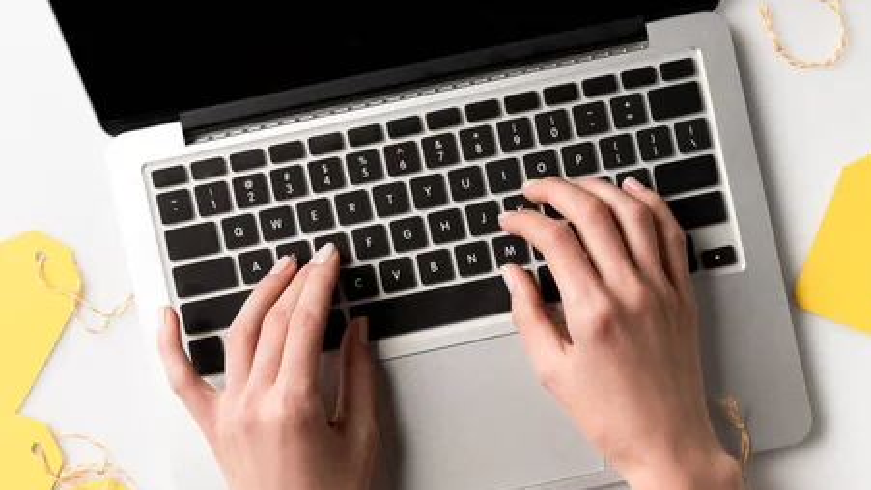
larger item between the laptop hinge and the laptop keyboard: the laptop keyboard
